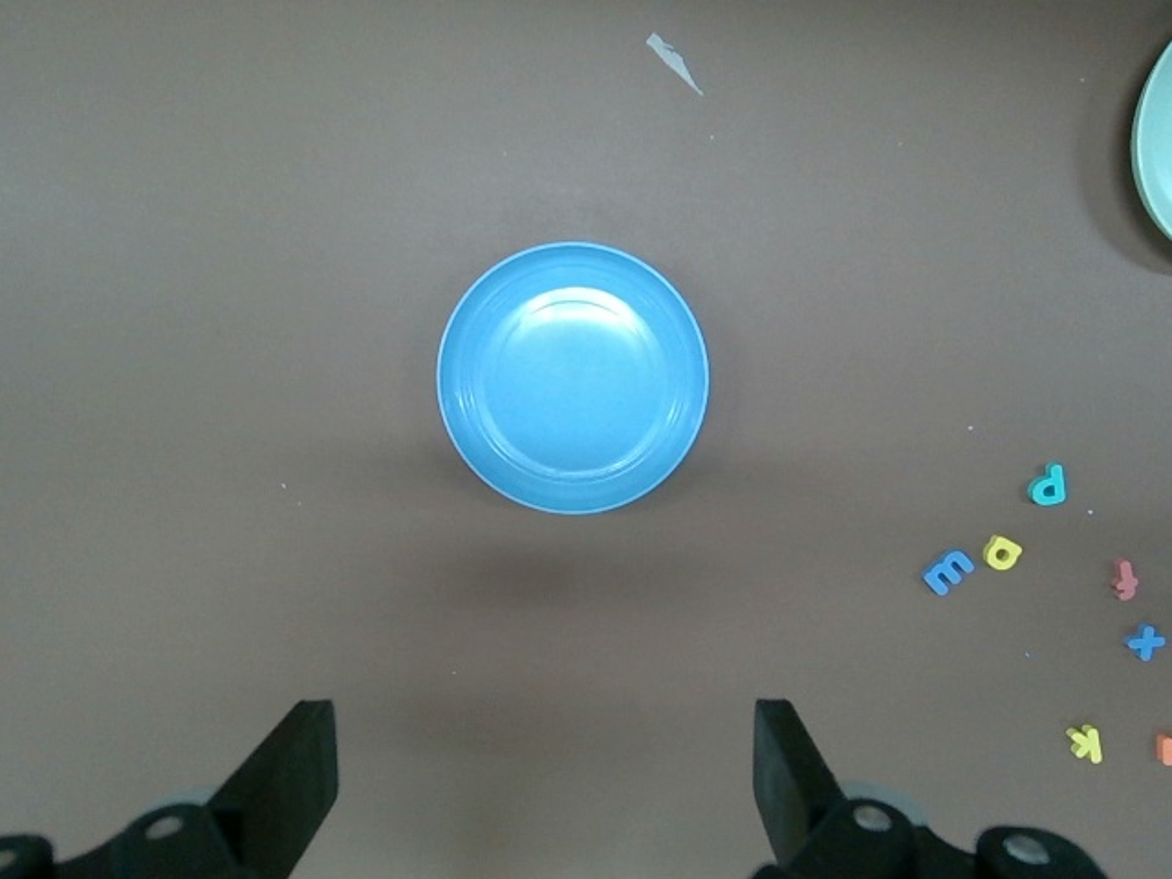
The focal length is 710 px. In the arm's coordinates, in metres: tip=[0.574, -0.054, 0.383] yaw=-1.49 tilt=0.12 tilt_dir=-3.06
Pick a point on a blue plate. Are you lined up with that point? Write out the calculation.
Blue plate: at (572, 376)
Going straight down, the gripper lands at: (578, 427)
Gap right in the image: about -0.004 m
Gap up in the image: about 0.038 m
Image right, in the arm's axes = (cos(yaw), sin(yaw)) = (cos(-1.49), sin(-1.49)) = (0.081, -0.997)
Image up, in the arm's axes = (-sin(yaw), cos(yaw)) = (0.997, 0.081)
Move = gap right * image right + gap up * image up = -0.004 * (0.081, -0.997) + 0.038 * (0.997, 0.081) = (0.038, 0.007) m
Goal = tip + move = (0.574, -0.054) + (0.038, 0.007) = (0.612, -0.047) m
Length of the move = sqrt(0.038^2 + 0.007^2) = 0.039 m
Lined up (within 0.02 m)? 0.039 >= 0.02, so no
